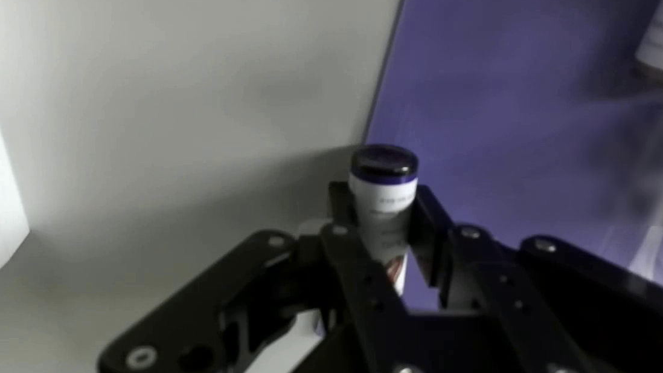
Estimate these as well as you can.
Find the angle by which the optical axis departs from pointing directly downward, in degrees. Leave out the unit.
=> 36
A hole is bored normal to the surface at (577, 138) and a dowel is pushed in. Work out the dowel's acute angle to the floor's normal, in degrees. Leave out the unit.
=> 0
